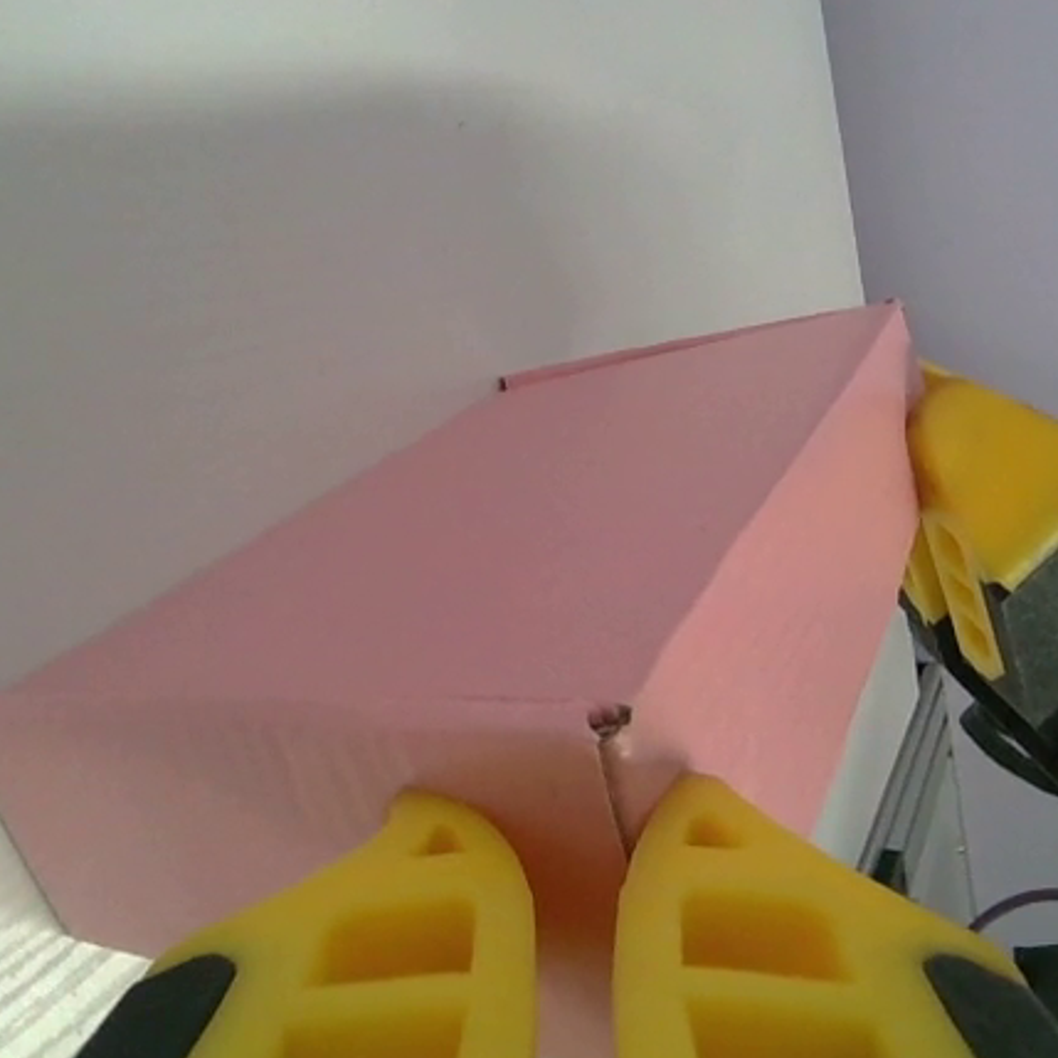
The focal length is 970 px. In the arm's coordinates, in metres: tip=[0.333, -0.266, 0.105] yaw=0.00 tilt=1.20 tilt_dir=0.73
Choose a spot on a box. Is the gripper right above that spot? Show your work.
Box: at (531, 561)
Where the gripper would land: (246, 818)
Error right in the image: about 0.018 m
Error up in the image: about 0.031 m
Image right, in the arm's axes = (cos(yaw), sin(yaw)) = (cos(0.00), sin(0.00)) = (1.000, 0.000)
Image up, in the arm's axes = (-sin(yaw), cos(yaw)) = (0.000, 1.000)
Move = error right * image right + error up * image up = 0.018 * (1.000, 0.000) + 0.031 * (0.000, 1.000) = (0.018, 0.031) m
Goal = tip + move = (0.333, -0.266) + (0.018, 0.031) = (0.351, -0.235) m
Distance to move = sqrt(0.018^2 + 0.031^2) = 0.036 m
Lined up (within 0.02 m)? 0.036 >= 0.02, so no
